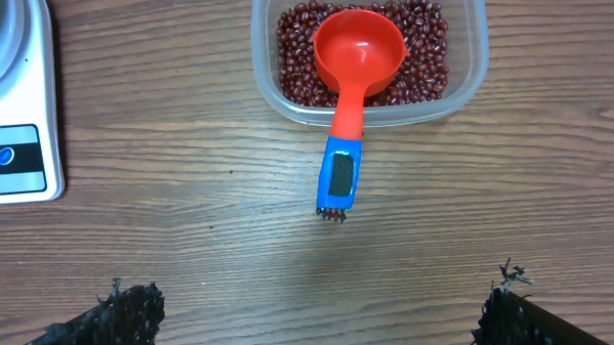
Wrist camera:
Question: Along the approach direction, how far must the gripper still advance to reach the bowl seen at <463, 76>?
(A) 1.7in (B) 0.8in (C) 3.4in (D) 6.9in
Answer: D

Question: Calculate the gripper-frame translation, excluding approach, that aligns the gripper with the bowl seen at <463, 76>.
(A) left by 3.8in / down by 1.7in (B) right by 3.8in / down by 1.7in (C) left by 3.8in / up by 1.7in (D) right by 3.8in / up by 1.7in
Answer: D

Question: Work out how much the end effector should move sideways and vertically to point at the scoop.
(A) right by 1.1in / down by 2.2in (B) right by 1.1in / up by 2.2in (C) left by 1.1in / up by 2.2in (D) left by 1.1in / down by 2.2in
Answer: B

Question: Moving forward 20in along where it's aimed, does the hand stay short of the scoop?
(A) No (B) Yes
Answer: A

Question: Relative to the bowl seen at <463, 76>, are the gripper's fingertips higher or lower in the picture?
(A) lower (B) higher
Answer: A

